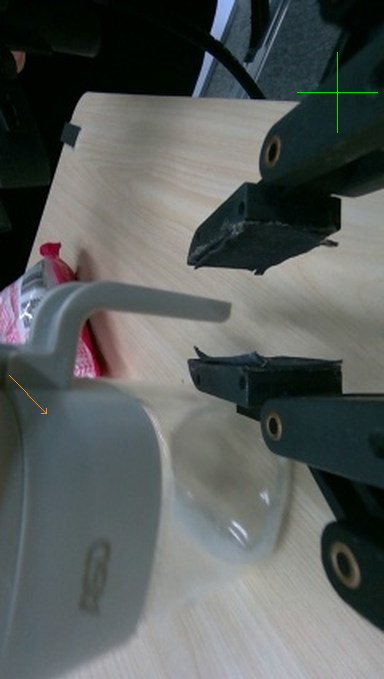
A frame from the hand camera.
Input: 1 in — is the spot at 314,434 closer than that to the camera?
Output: Nope.
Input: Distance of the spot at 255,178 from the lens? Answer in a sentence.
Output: Measured from the camera, the spot at 255,178 is 6.8 in away.
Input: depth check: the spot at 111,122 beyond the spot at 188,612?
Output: Yep.
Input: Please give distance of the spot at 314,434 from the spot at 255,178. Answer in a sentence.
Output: The real-world distance between the spot at 314,434 and the spot at 255,178 is approximately 5.8 in.
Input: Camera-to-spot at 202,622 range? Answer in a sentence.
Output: The spot at 202,622 appears at a camera distance of 6.2 in.
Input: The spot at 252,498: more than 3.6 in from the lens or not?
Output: Yep.
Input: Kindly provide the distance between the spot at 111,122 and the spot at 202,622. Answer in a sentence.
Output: From the spot at 111,122 to the spot at 202,622 it is 14.1 in.
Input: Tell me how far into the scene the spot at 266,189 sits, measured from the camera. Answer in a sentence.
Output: The depth of the spot at 266,189 is 2.6 in.
